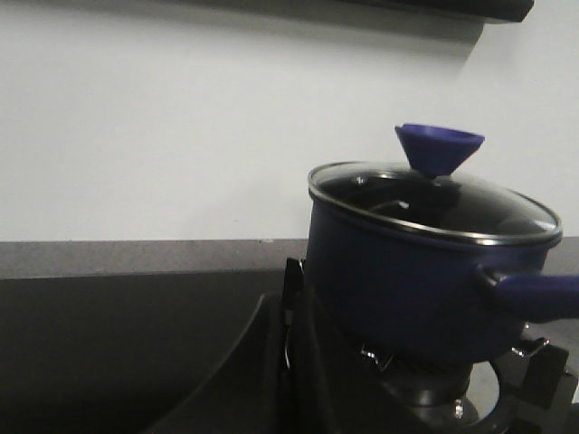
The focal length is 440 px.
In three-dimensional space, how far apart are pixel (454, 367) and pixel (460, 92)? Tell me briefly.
~41.3 cm

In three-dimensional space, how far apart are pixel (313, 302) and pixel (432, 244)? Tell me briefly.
~16.0 cm

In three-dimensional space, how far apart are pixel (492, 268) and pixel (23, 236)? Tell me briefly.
~48.9 cm

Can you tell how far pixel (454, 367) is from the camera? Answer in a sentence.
It's about 29.0 cm away.

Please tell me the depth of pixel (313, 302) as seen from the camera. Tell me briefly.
10.6 cm from the camera.

